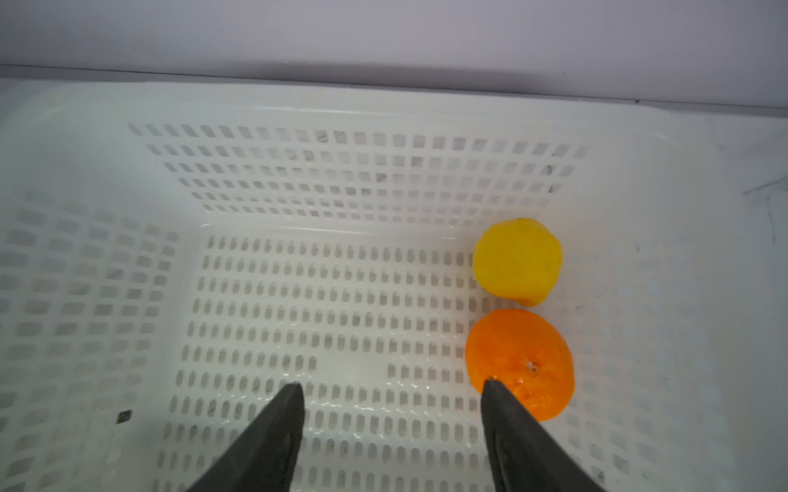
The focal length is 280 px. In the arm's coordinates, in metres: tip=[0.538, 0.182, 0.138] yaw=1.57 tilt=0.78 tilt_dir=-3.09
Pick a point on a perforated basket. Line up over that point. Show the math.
Perforated basket: pixel (239, 234)
Spot straight below the gripper: (394, 362)
Gap right in the picture ~ -0.126 m
Gap up in the picture ~ 0.093 m
Picture right, in the arm's axes = (cos(yaw), sin(yaw)) = (cos(1.57), sin(1.57)) = (0.001, 1.000)
Picture up, in the arm's axes = (-sin(yaw), cos(yaw)) = (-1.000, 0.001)
Move = gap right * picture right + gap up * picture up = -0.126 * (0.001, 1.000) + 0.093 * (-1.000, 0.001) = (-0.093, -0.126) m
Target = tip + move = (0.538, 0.182) + (-0.093, -0.126) = (0.445, 0.056) m
Length of the move = sqrt((-0.093)**2 + (-0.126)**2) = 0.157 m
Lined up to begin with (within 0.02 m)? 0.157 >= 0.02, so no
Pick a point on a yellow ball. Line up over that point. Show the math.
Yellow ball: pixel (518, 250)
Spot straight below the gripper: (394, 362)
Gap right in the picture ~ 0.080 m
Gap up in the picture ~ 0.065 m
Picture right, in the arm's axes = (cos(yaw), sin(yaw)) = (cos(1.57), sin(1.57)) = (0.001, 1.000)
Picture up, in the arm's axes = (-sin(yaw), cos(yaw)) = (-1.000, 0.001)
Move = gap right * picture right + gap up * picture up = 0.080 * (0.001, 1.000) + 0.065 * (-1.000, 0.001) = (-0.065, 0.080) m
Target = tip + move = (0.538, 0.182) + (-0.065, 0.080) = (0.473, 0.262) m
Length of the move = sqrt((-0.065)**2 + 0.080**2) = 0.103 m
Lined up to begin with (within 0.02 m)? 0.103 >= 0.02, so no
